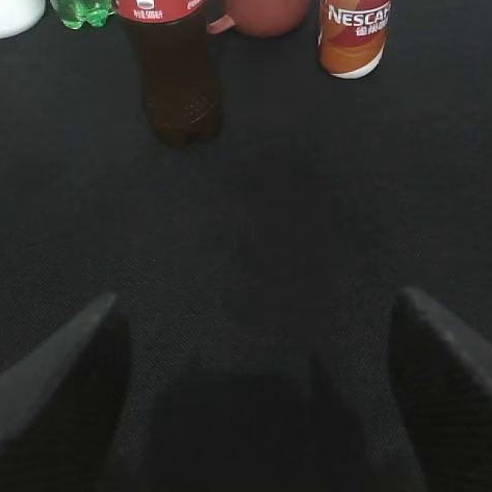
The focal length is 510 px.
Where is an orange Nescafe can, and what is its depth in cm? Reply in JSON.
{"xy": [353, 18], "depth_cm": 38.6}
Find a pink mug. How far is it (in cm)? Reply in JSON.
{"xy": [260, 14], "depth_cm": 43.9}
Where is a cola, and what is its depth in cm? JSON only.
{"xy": [163, 23], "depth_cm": 30.5}
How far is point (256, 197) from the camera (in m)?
0.355
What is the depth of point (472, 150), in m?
0.367
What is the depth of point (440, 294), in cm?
30.7
